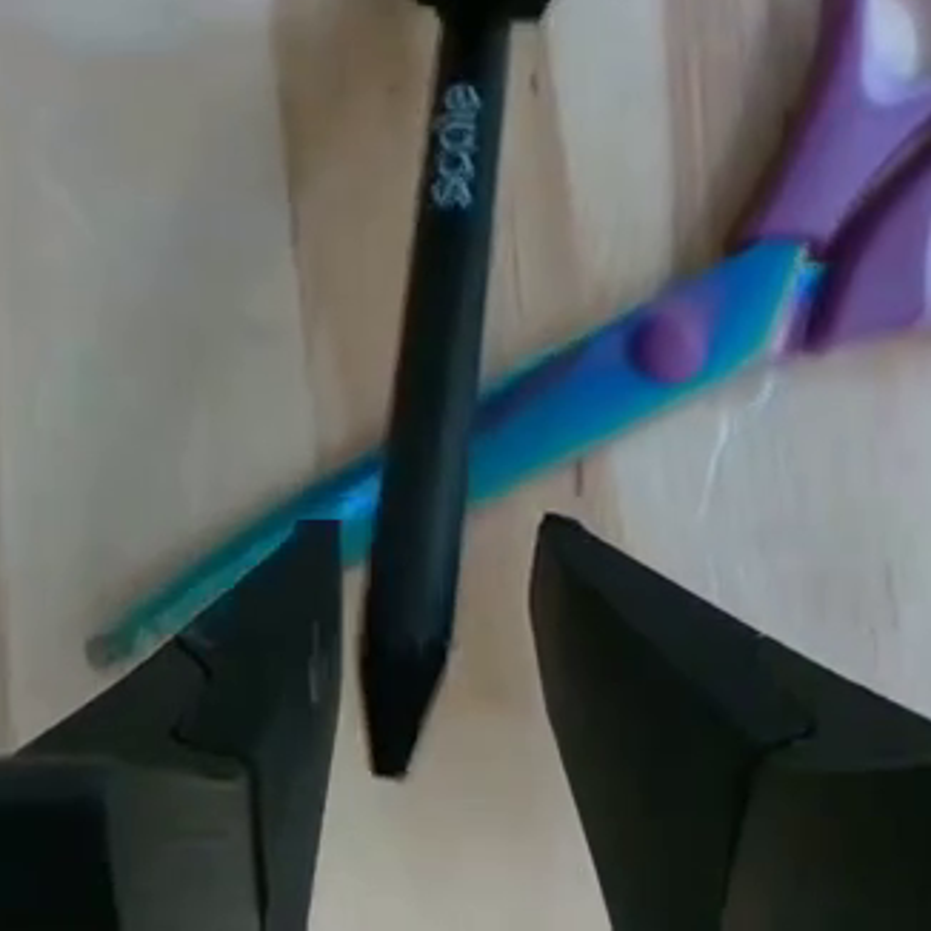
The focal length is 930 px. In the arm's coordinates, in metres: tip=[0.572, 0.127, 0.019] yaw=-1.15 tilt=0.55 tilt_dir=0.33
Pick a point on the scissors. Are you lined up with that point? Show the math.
Scissors: at (843, 275)
Spot straight below the gripper: (456, 573)
Gap right in the picture ~ 0.061 m
Gap up in the picture ~ 0.044 m
Picture right, in the arm's axes = (cos(yaw), sin(yaw)) = (cos(-1.15), sin(-1.15)) = (0.408, -0.913)
Picture up, in the arm's axes = (-sin(yaw), cos(yaw)) = (0.913, 0.408)
Move = gap right * picture right + gap up * picture up = 0.061 * (0.408, -0.913) + 0.044 * (0.913, 0.408) = (0.065, -0.038) m
Goal = tip + move = (0.572, 0.127) + (0.065, -0.038) = (0.637, 0.089) m
Distance to move = sqrt(0.065**2 + (-0.038)**2) = 0.075 m
Lined up (within 0.02 m)? 0.075 >= 0.02, so no
